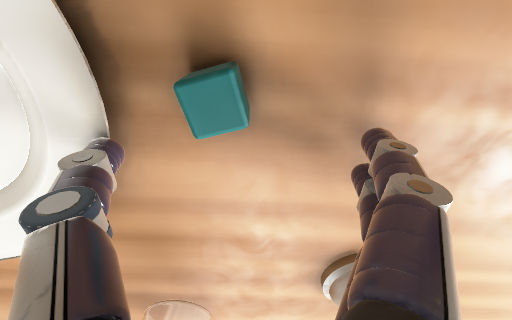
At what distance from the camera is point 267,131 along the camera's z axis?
5.64 inches

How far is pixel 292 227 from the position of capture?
188mm

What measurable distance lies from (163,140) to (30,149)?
0.08 m

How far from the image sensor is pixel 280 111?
0.14 metres

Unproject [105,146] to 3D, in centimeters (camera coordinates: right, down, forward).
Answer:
(-7.7, -0.7, 11.3)

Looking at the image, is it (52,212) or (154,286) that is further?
(154,286)

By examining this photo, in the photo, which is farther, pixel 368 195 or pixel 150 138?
pixel 150 138

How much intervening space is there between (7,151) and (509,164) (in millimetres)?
343

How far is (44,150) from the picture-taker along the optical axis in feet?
0.44

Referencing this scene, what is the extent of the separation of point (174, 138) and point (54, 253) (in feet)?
0.32

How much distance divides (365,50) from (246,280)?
22.2cm

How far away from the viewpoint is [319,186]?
0.545 ft

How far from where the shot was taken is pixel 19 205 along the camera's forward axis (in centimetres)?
15.2

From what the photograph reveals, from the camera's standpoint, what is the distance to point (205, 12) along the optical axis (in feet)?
0.36

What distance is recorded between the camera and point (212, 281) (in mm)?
225

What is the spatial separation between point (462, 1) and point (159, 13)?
5.97 inches

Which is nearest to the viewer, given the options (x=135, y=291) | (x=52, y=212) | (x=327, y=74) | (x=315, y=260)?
(x=52, y=212)

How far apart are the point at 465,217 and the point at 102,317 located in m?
0.25

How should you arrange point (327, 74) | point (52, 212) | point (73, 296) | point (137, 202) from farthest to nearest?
point (137, 202)
point (327, 74)
point (52, 212)
point (73, 296)

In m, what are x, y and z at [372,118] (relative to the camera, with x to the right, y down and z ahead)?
(0.074, -0.026, 0.140)

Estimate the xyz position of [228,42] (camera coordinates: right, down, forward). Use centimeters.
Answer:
(-1.5, -6.3, 11.7)

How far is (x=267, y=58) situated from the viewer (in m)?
0.12

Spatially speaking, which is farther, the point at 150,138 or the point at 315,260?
the point at 315,260
